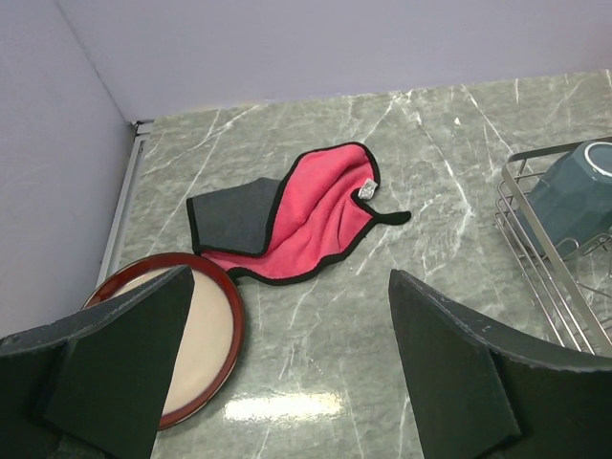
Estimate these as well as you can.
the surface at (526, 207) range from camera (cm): 36.5
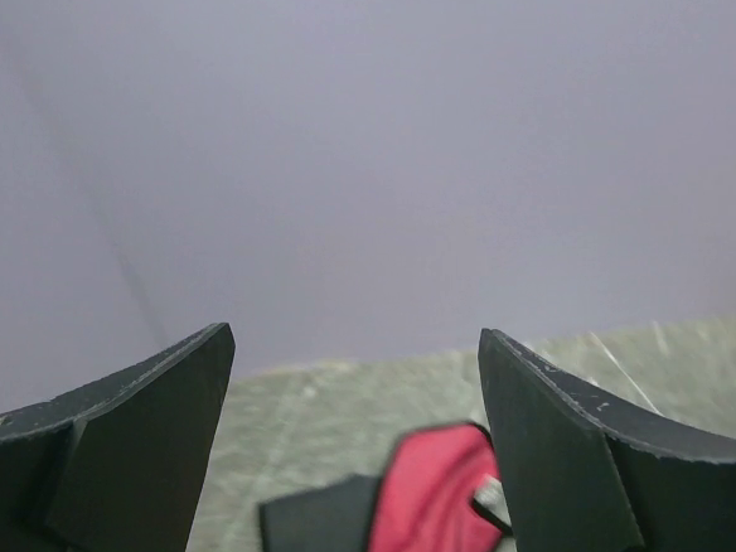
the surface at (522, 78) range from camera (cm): 49.6
